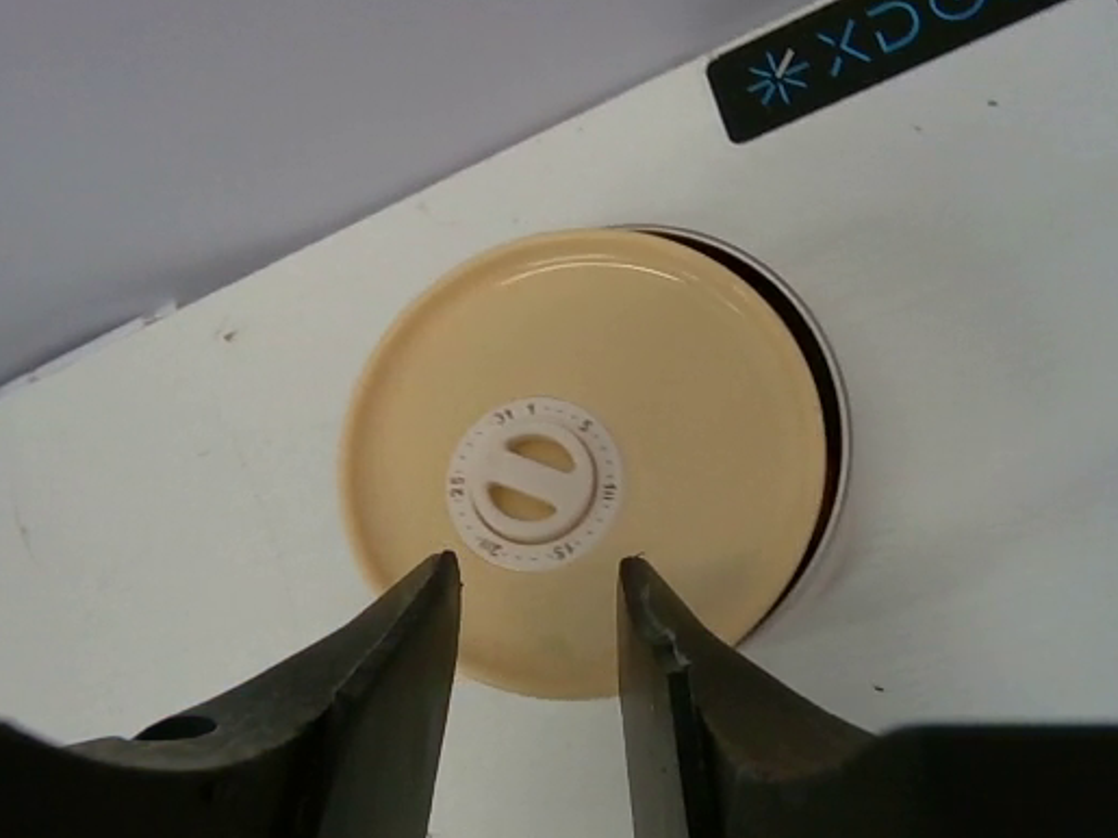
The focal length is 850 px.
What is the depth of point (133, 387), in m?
0.359
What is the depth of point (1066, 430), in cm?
23.3
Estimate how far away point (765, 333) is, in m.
0.198
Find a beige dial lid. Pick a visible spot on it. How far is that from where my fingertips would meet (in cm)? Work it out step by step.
Where the fingertips would meet: at (535, 578), depth ≈ 14.9 cm
Beige dial lid: at (587, 400), depth ≈ 20.5 cm
Ahead = object depth − fingertip depth = 20.5 − 14.9 = 5.6 cm
Right of the fingertips ≈ 1.0 cm
Down from the fingertips ≈ -3.7 cm
Distance = √(ahead² + right² + down²) = √(5.6² + 1.0² + (-3.7)²) = 6.8 cm
